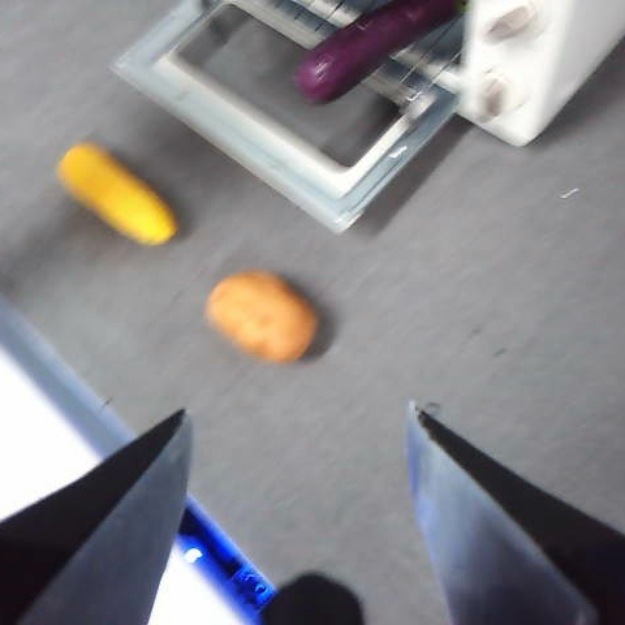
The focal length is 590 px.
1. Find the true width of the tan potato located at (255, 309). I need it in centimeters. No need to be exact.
6 centimeters
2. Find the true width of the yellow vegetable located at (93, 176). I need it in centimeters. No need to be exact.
5 centimeters
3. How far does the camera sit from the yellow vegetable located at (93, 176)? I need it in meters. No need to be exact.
0.54 meters
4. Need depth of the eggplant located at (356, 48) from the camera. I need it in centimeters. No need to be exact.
44 centimeters
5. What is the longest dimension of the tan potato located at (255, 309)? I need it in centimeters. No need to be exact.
9 centimeters
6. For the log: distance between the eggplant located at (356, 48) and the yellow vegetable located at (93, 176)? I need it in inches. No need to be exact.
10 inches
